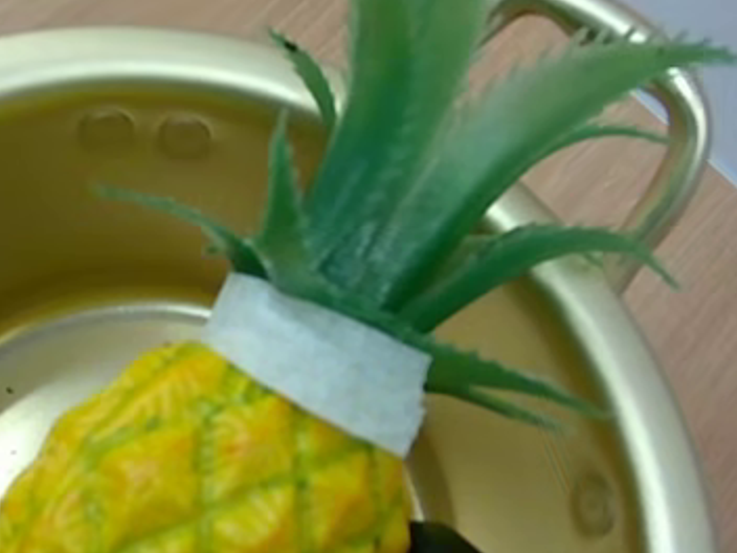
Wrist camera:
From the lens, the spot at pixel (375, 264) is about 10 cm away.
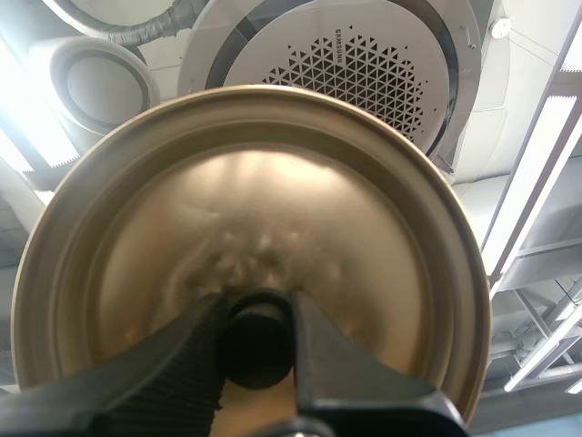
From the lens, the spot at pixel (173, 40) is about 104 cm away.
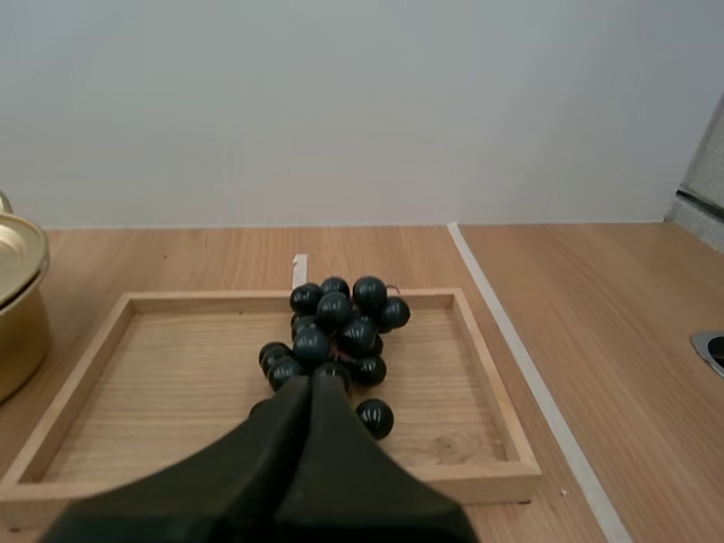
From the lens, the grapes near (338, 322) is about 26 cm away.
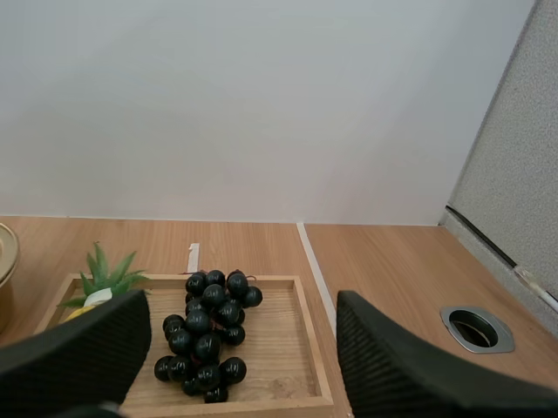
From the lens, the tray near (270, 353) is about 34 cm away.
